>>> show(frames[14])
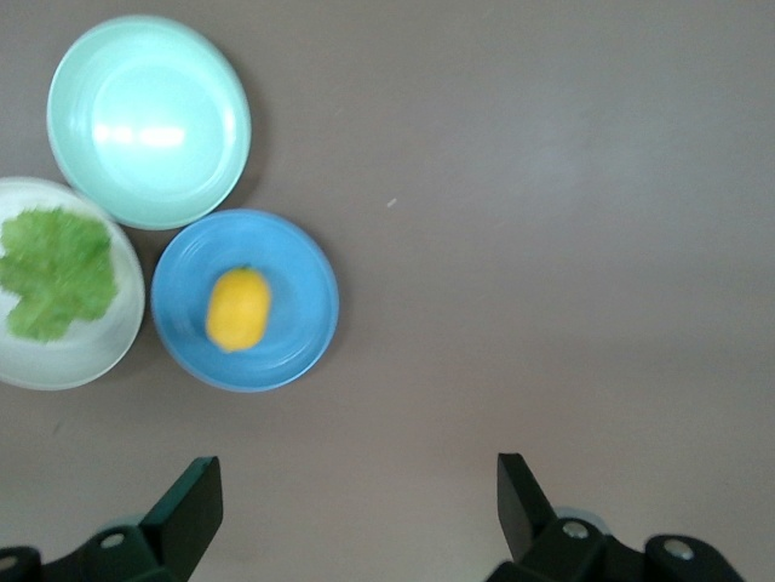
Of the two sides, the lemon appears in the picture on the left.
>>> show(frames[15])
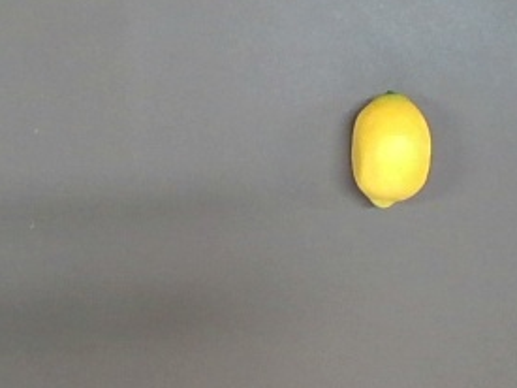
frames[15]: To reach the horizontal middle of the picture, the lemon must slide left.
